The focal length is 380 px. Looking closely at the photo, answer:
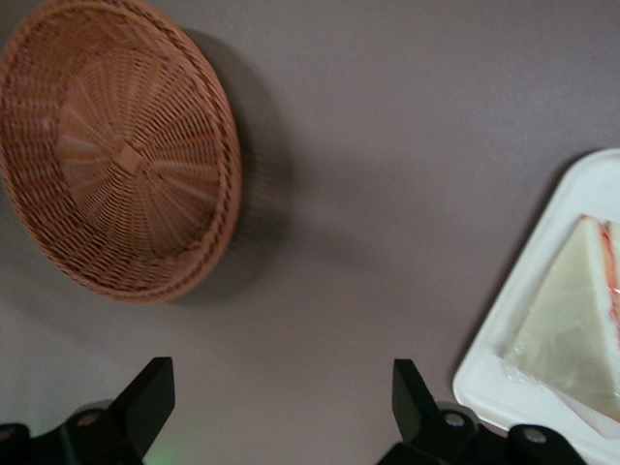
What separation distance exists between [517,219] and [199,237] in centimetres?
30.8

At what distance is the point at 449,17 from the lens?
29.9cm

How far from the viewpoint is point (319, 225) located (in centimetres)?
37.6

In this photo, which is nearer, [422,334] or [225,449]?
[422,334]

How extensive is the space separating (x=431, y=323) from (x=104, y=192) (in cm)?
38.1

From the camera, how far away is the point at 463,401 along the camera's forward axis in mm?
368

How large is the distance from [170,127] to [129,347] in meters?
0.301

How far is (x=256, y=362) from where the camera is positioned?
17.37 inches

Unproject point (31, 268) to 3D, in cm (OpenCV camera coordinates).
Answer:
(-38.7, 4.3, 51.3)

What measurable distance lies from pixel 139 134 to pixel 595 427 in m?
0.501

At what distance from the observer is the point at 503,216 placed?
32.5 centimetres

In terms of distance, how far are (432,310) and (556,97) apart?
0.208 m

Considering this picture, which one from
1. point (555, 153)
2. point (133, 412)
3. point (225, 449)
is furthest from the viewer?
point (225, 449)

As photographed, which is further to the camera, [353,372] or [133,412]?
[353,372]

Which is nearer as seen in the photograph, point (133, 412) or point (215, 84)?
point (133, 412)

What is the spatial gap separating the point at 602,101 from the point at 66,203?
537 mm

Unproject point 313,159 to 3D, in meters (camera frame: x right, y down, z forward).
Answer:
(0.001, -0.075, 0.360)

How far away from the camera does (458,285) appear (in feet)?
1.151

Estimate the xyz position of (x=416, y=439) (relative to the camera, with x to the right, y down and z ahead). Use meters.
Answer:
(0.026, 0.050, 0.093)

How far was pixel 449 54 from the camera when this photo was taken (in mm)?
306

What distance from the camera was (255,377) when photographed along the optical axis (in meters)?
0.448

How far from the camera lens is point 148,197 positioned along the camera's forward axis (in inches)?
15.99

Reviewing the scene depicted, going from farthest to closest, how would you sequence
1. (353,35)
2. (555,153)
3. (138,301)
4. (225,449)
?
(225,449), (138,301), (353,35), (555,153)
